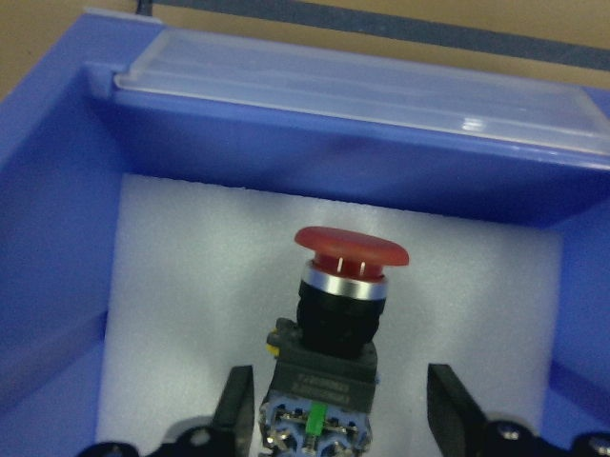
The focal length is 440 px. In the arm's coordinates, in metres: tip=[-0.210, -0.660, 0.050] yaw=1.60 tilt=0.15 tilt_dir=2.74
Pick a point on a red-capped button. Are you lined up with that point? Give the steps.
Red-capped button: pixel (346, 252)
Where the gripper would land: (339, 387)
Gap right in the picture ~ 0.000 m
Gap up in the picture ~ 0.049 m
Picture right, in the arm's axes = (cos(yaw), sin(yaw)) = (cos(1.60), sin(1.60)) = (-0.029, 1.000)
Picture up, in the arm's axes = (-sin(yaw), cos(yaw)) = (-1.000, -0.029)
Move = gap right * picture right + gap up * picture up = 0.000 * (-0.029, 1.000) + 0.049 * (-1.000, -0.029) = (-0.049, -0.001) m
Target = tip + move = (-0.210, -0.660) + (-0.049, -0.001) = (-0.259, -0.661) m
Distance to move = sqrt((-0.049)**2 + (-0.001)**2) = 0.049 m
Lined up (within 0.02 m)? 0.049 >= 0.02, so no
